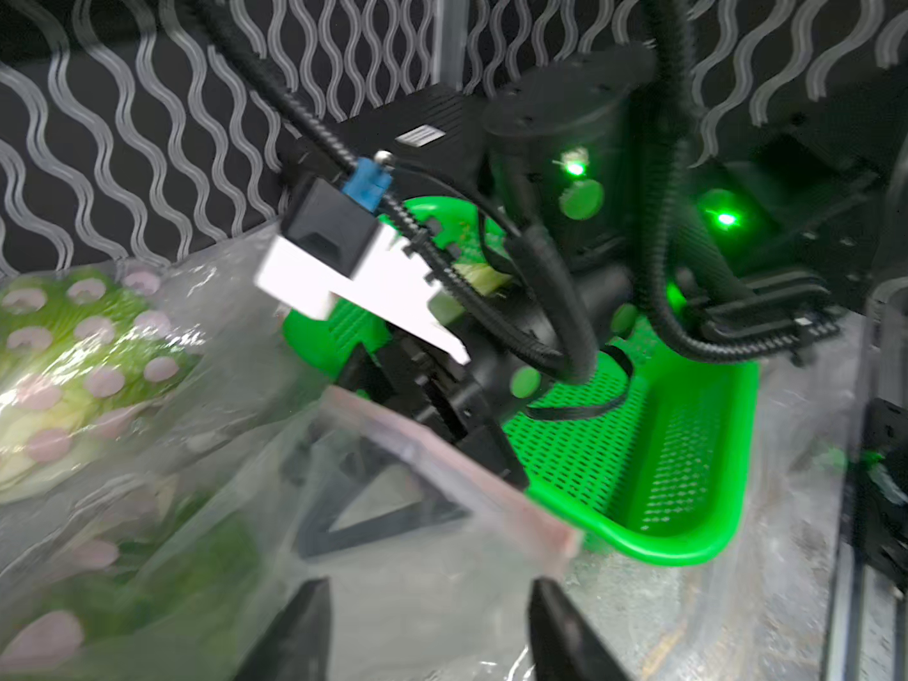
depth to the green basket located at (x=639, y=472): 0.392 m
the green basket located at (x=639, y=472) L/R: Right
